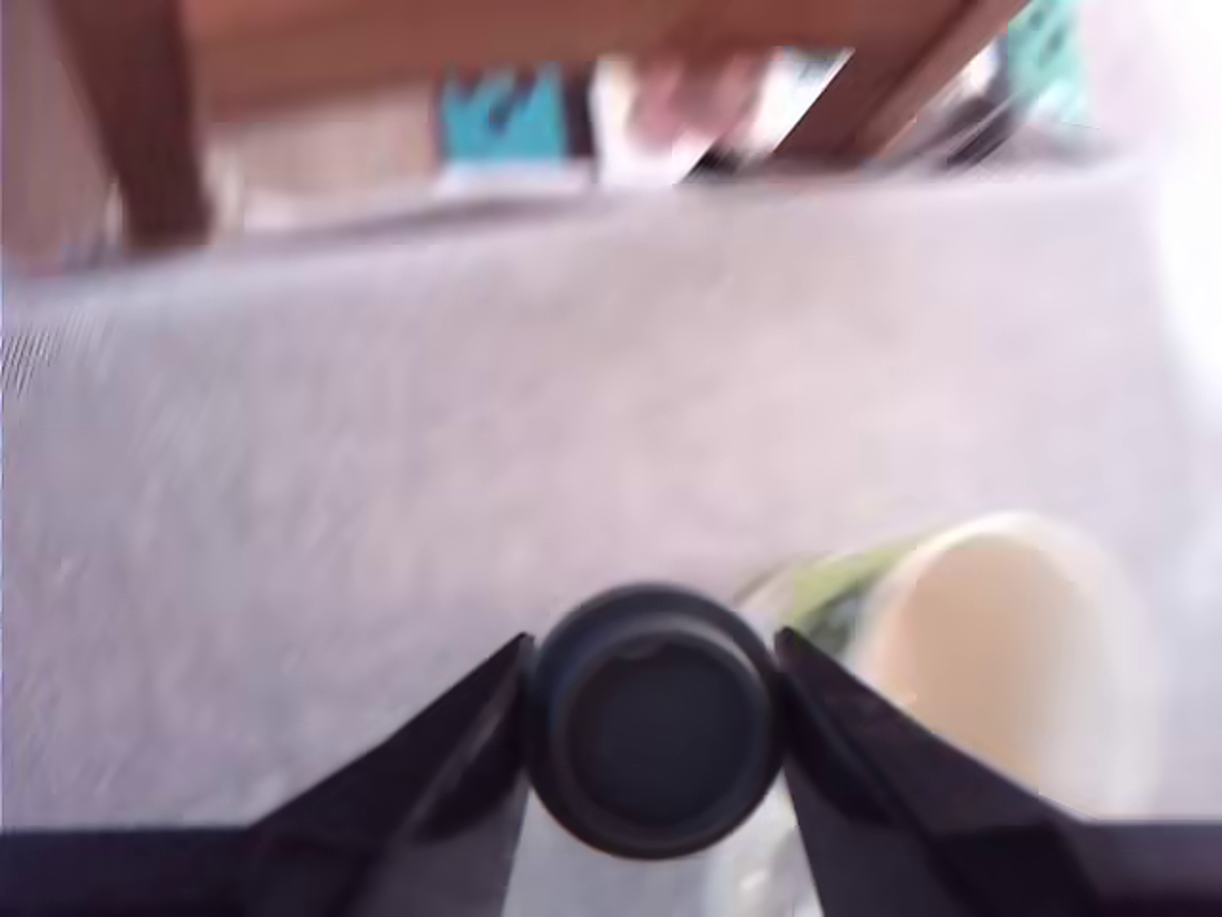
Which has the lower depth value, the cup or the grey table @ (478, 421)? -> The grey table
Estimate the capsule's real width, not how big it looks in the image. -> 3.3 cm
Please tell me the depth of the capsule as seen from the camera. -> 11.0 cm
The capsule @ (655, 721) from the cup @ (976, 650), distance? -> 16.6 cm
